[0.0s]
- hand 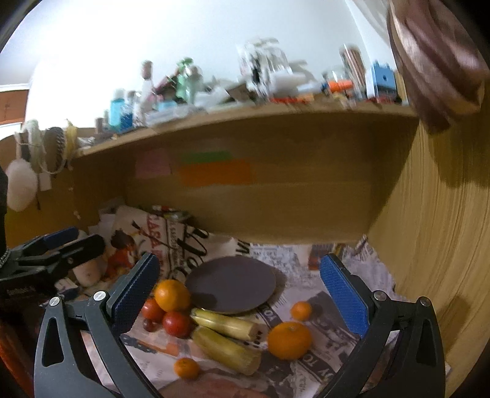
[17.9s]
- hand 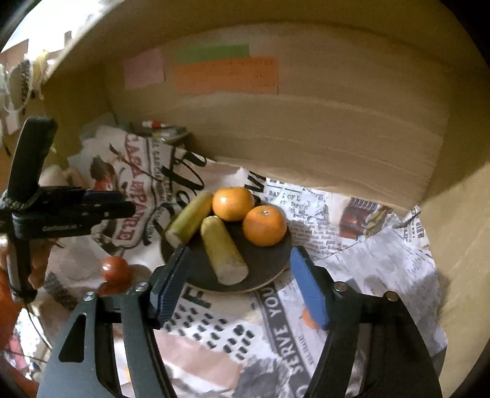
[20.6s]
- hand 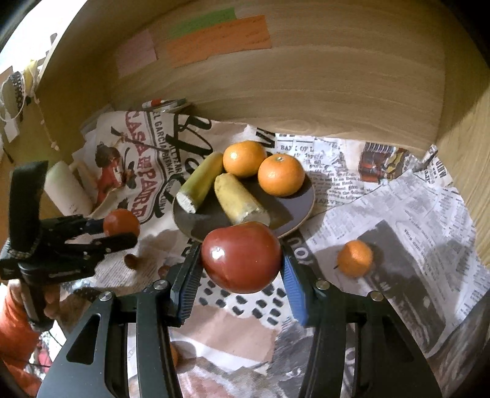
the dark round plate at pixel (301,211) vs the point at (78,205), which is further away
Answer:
The point at (78,205).
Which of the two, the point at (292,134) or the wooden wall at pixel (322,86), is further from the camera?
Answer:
The point at (292,134).
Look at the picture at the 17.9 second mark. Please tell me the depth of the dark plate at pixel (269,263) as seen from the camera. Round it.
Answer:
25 centimetres.
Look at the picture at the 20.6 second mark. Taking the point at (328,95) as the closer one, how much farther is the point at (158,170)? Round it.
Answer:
9 centimetres.
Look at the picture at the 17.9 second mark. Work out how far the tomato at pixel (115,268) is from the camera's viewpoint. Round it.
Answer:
21 centimetres.
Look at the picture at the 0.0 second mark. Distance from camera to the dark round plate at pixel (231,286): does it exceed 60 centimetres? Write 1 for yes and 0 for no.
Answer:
0
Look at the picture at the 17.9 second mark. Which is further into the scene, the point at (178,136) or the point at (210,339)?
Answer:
The point at (178,136).
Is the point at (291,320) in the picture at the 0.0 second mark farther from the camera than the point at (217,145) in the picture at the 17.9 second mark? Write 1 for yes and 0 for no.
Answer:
0
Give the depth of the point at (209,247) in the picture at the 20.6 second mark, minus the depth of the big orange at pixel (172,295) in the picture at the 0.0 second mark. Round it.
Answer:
-18 centimetres.
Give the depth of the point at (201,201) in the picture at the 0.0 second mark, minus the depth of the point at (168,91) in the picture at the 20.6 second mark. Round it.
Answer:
19 centimetres.
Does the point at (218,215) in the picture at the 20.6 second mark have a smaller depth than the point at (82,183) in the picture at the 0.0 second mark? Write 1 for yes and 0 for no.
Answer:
1
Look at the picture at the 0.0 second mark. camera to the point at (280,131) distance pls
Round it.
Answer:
43 centimetres.
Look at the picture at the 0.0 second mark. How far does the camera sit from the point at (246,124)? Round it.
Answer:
31 centimetres.
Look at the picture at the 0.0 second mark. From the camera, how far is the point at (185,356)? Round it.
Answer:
21 centimetres.
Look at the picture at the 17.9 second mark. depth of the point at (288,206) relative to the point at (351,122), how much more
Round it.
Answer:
11 centimetres.
